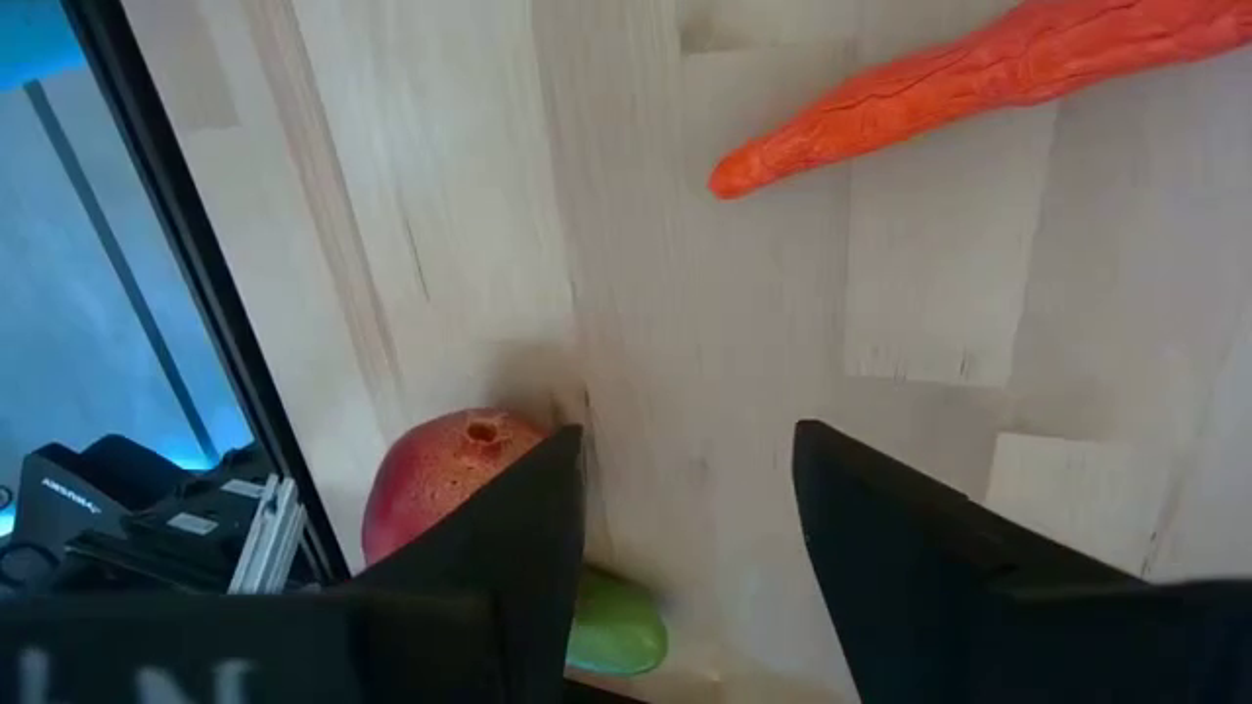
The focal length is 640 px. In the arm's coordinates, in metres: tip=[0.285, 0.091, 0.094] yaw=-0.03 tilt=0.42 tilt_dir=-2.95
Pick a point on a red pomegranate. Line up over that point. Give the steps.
Red pomegranate: at (447, 485)
Where the gripper would land: (795, 284)
Error right in the image ≈ -0.100 m
Error up in the image ≈ -0.069 m
Image right, in the arm's axes = (cos(yaw), sin(yaw)) = (cos(-0.03), sin(-0.03)) = (1.000, -0.030)
Image up, in the arm's axes = (-sin(yaw), cos(yaw)) = (0.030, 1.000)
Move = error right × image right + error up × image up = -0.100 × (1.000, -0.030) + (-0.069) × (0.030, 1.000) = (-0.102, -0.066) m
Goal = tip + move = (0.285, 0.091) + (-0.102, -0.066) = (0.183, 0.025) m
Length of the move = √((-0.102)² + (-0.066)²) = 0.121 m
Already lined up (within 0.02 m)? 0.121 ≥ 0.02, so no
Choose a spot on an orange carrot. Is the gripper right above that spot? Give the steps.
Orange carrot: at (979, 88)
Where the gripper would land: (795, 284)
Error right in the image ≈ 0.037 m
Error up in the image ≈ 0.056 m
Image right, in the arm's axes = (cos(yaw), sin(yaw)) = (cos(-0.03), sin(-0.03)) = (1.000, -0.030)
Image up, in the arm's axes = (-sin(yaw), cos(yaw)) = (0.030, 1.000)
Move = error right × image right + error up × image up = 0.037 × (1.000, -0.030) + 0.056 × (0.030, 1.000) = (0.039, 0.055) m
Goal = tip + move = (0.285, 0.091) + (0.039, 0.055) = (0.324, 0.146) m
Length of the move = √(0.039² + 0.055²) = 0.067 m
Lined up (within 0.02 m)? 0.067 ≥ 0.02, so no
